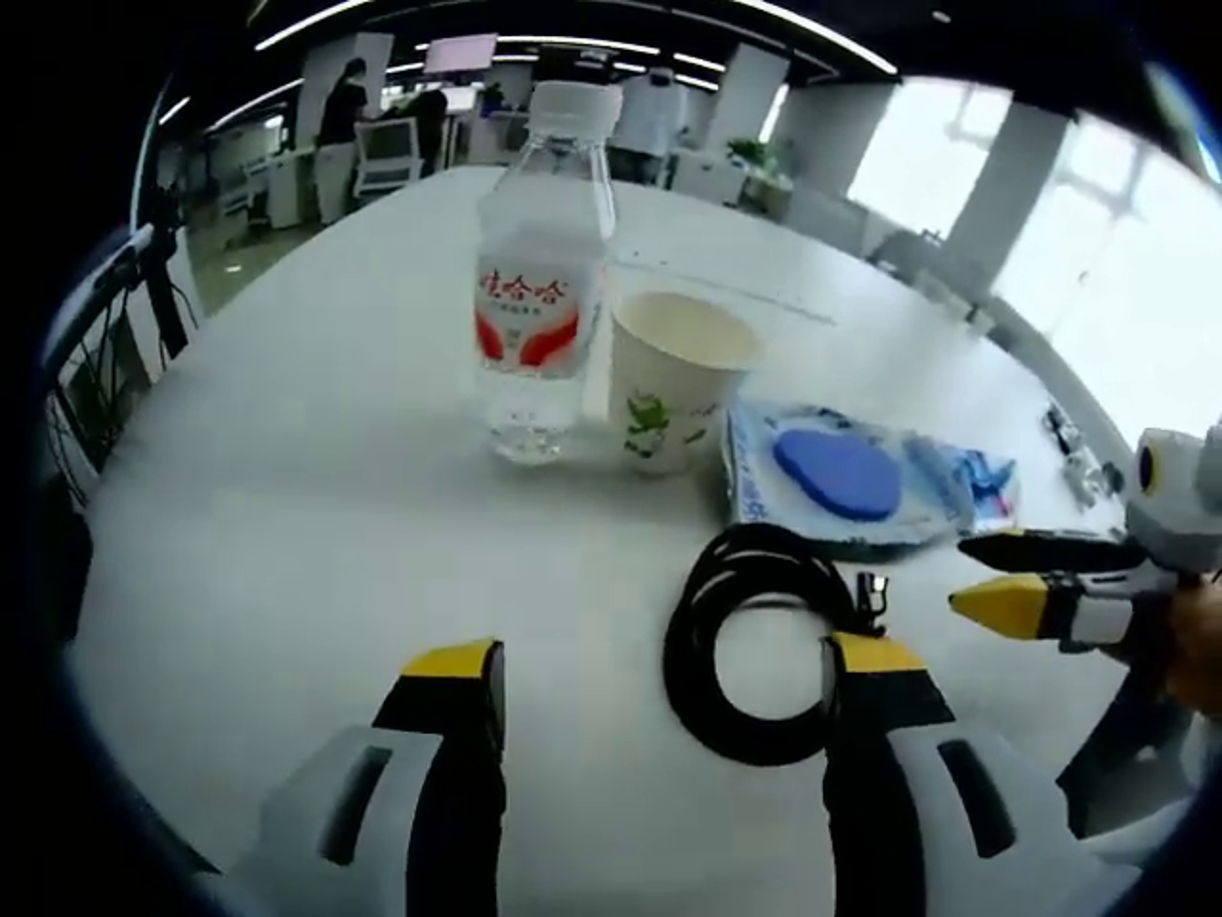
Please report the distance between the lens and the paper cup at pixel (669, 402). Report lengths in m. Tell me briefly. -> Close to 0.180 m.
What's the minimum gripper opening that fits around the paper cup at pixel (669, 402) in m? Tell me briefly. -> I'd put it at 0.058 m.
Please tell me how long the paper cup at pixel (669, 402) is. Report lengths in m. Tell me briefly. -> 0.094 m, roughly.
